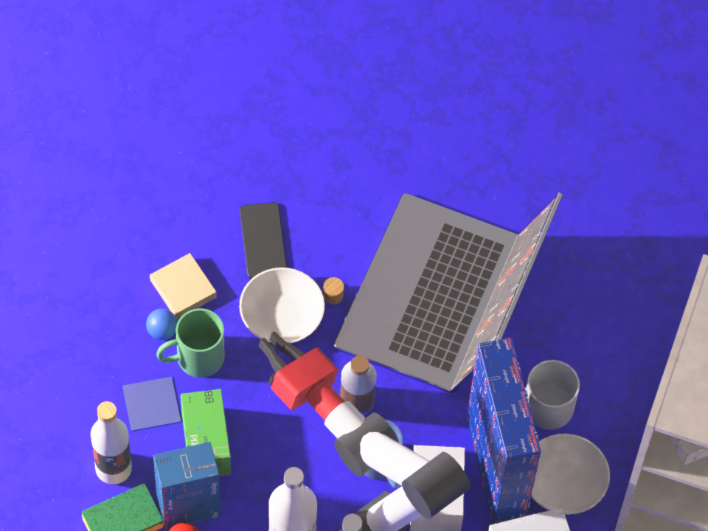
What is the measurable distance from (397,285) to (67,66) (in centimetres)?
73.1

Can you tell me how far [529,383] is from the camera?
4.653m

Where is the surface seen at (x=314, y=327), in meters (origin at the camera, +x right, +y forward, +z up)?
(-0.067, 4.707, -0.104)

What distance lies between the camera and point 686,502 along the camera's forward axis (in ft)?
14.576

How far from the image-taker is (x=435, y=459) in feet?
13.467

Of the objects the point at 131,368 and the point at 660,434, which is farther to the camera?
the point at 131,368

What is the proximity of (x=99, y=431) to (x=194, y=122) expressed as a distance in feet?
2.322

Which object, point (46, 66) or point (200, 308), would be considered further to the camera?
point (46, 66)

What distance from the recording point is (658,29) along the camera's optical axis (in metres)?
5.041

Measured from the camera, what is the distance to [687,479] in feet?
14.105

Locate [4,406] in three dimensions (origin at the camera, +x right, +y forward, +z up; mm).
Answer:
(-585, 4662, -237)

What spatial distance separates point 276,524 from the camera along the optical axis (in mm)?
4398

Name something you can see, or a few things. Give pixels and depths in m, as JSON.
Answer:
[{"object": "bottle", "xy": [293, 504], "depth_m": 4.347}, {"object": "mug", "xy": [552, 394], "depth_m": 4.697}]

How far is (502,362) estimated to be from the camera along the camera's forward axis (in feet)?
14.444

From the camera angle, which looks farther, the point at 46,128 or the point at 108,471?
the point at 46,128

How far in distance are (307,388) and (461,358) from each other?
45.9 centimetres

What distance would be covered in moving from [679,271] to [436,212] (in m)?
0.433

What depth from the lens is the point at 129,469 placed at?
15.068 feet
